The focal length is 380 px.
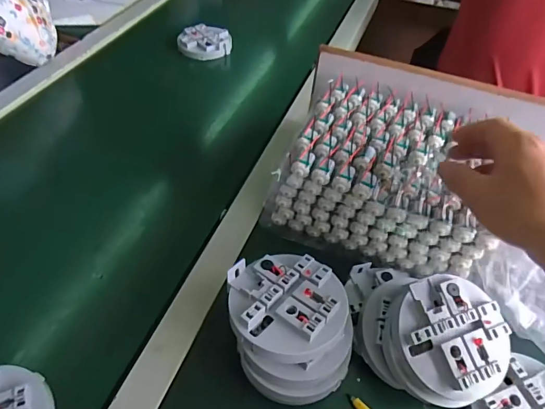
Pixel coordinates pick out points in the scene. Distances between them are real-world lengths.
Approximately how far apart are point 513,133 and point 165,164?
1.091 m

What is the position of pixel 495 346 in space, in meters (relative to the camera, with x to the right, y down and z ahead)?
(0.193, 0.122, 0.332)

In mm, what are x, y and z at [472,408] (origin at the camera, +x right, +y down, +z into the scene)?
(180, 184, 347)

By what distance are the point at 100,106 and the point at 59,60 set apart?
1.078ft

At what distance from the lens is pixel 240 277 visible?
1.157 ft

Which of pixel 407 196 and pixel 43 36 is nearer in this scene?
pixel 407 196

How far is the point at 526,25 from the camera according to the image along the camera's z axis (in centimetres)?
68.1

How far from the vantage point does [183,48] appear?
726 mm

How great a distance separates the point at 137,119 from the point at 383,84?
857 millimetres

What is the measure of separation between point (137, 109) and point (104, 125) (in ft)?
0.434

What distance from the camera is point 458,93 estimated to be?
1.575 ft

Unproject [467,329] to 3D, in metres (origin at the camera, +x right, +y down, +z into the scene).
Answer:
(0.168, 0.108, 0.333)

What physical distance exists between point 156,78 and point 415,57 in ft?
2.466

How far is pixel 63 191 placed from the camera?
0.916 m

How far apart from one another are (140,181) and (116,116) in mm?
200

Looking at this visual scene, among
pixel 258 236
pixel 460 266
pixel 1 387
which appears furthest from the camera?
pixel 258 236

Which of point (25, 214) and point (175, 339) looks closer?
point (175, 339)

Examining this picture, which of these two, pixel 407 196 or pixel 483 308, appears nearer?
pixel 483 308

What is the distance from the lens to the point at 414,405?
35.6 cm

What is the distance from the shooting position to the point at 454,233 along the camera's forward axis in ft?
1.253

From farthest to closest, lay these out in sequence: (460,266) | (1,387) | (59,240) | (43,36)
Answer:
(59,240), (43,36), (460,266), (1,387)

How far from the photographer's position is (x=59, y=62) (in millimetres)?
692

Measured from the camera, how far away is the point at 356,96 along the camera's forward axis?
478 millimetres
